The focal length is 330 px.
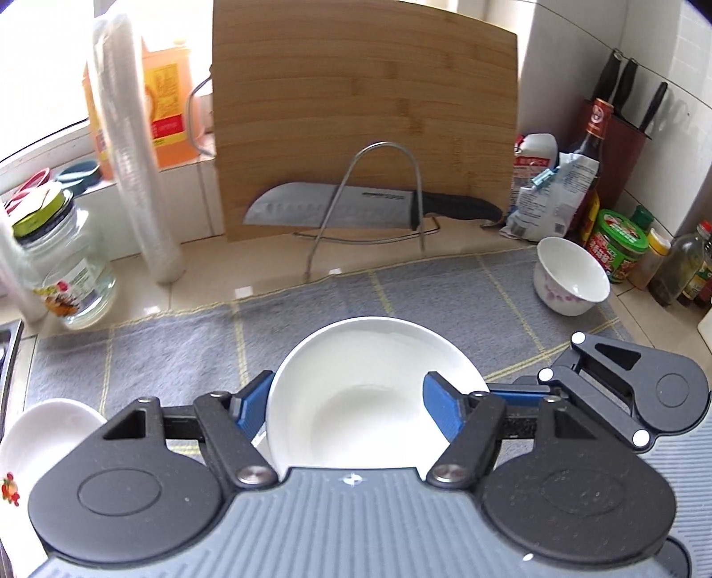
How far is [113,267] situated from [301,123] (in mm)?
305

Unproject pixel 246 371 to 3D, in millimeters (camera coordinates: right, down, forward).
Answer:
(-95, 65, 282)

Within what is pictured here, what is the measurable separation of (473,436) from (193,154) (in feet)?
1.276

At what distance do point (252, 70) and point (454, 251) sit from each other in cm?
32.0

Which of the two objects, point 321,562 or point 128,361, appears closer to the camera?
point 321,562

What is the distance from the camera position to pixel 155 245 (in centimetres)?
31.0

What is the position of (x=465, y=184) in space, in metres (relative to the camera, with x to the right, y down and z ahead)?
(0.136, -0.137, 0.367)

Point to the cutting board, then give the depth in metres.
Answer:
(365, 111), 0.291 metres

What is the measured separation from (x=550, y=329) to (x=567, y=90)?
39.9 centimetres

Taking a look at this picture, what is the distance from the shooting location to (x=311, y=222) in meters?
0.333

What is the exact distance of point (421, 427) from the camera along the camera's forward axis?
0.161 metres

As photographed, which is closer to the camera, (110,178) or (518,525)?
(518,525)

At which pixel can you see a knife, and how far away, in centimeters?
(356, 207), 33.2 centimeters

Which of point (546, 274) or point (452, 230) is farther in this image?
point (452, 230)

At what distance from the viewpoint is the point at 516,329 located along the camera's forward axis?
33.8 cm

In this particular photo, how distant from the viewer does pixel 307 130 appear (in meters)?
0.284

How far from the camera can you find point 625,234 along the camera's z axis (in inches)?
14.81

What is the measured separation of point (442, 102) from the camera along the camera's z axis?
0.308m

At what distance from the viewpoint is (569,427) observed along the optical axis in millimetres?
75
